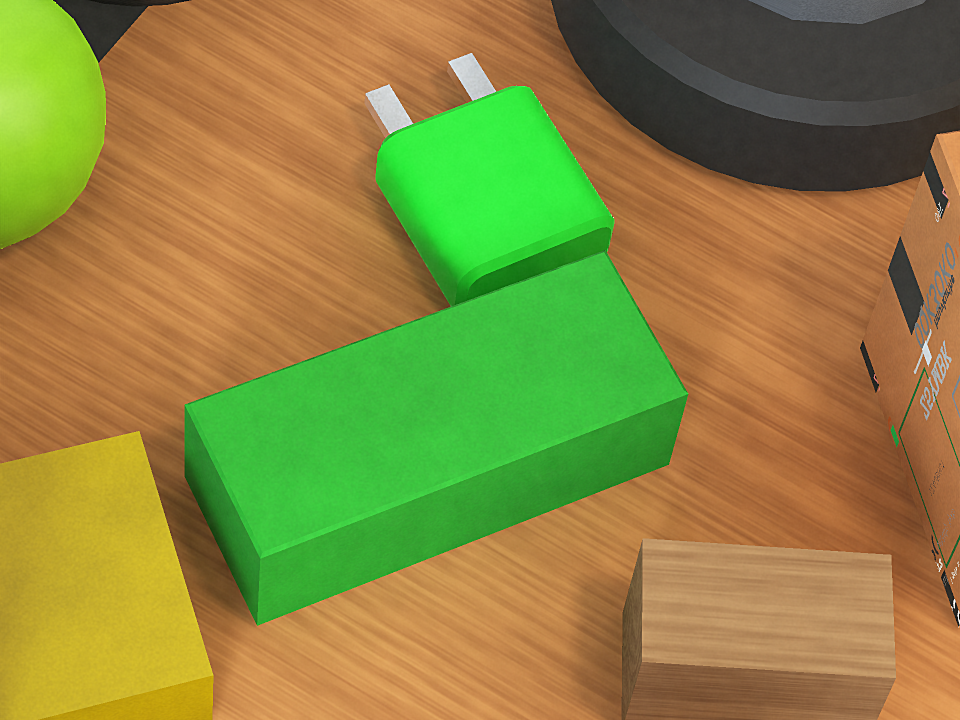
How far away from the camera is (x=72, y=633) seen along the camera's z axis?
0.653 metres

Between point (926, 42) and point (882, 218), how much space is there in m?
0.044

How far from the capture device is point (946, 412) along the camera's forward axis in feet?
2.236

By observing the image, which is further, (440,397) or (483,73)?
(483,73)

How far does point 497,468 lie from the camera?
0.673m

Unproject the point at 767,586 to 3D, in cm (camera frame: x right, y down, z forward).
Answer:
(6.0, 4.7, 66.0)

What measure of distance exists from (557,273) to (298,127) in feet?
0.292

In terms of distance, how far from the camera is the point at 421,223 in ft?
2.367

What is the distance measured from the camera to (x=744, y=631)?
65.4 centimetres

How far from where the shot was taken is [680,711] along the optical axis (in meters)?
0.669

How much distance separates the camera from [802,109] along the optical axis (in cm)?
72.6

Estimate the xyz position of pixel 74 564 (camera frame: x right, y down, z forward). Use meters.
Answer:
(-0.084, 0.043, 0.661)

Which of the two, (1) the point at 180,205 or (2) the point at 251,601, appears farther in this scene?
(1) the point at 180,205

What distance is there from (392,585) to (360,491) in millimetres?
35

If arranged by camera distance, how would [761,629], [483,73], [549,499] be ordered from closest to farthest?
[761,629] → [549,499] → [483,73]

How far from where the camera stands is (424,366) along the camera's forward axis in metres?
0.683

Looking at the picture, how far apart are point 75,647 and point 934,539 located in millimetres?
192
